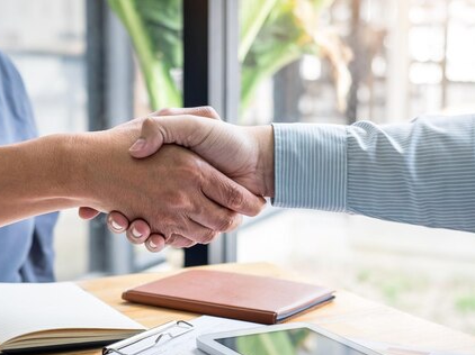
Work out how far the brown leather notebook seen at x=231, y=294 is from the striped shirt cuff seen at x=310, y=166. ~0.16 m.
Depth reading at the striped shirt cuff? ~1.31 m.
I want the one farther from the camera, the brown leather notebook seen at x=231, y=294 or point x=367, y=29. Point x=367, y=29.
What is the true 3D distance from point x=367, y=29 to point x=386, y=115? ~0.11 m.
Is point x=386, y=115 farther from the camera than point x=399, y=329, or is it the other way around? Point x=386, y=115.
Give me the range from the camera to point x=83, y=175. ~1.26 m.
